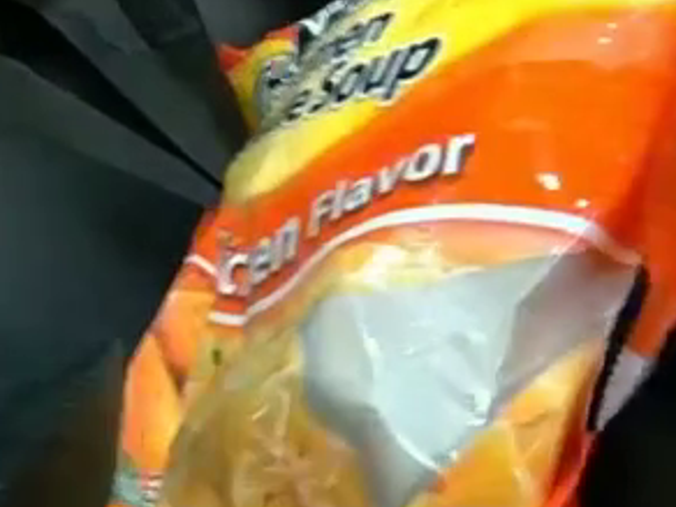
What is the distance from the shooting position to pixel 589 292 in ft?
0.245

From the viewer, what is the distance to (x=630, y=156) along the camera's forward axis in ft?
0.243

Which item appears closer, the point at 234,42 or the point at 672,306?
the point at 672,306

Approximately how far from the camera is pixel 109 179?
0.215 meters

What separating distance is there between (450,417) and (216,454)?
0.119 ft

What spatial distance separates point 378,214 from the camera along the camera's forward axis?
0.092m

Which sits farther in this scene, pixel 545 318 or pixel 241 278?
pixel 241 278

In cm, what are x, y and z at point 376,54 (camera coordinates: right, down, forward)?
(0.5, -2.9, 11.1)

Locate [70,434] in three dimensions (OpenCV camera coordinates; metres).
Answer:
(-0.029, 0.020, 0.079)

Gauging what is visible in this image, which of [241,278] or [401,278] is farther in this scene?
[241,278]

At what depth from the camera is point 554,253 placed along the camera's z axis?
7.4 cm

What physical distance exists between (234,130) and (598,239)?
9.3 cm

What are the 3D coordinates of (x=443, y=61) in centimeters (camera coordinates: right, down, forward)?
(1.3, -2.4, 9.7)

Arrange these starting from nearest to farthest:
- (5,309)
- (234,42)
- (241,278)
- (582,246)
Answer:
(582,246) → (241,278) → (234,42) → (5,309)

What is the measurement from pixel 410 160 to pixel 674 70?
30 mm

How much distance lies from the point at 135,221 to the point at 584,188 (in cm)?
15.2

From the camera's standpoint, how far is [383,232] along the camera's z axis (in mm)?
90

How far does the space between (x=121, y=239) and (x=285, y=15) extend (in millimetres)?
76

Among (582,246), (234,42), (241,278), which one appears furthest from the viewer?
(234,42)

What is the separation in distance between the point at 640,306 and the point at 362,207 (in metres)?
0.034

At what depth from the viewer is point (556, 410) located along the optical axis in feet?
0.241

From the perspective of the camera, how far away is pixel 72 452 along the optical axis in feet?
0.262

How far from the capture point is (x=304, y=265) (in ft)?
0.330
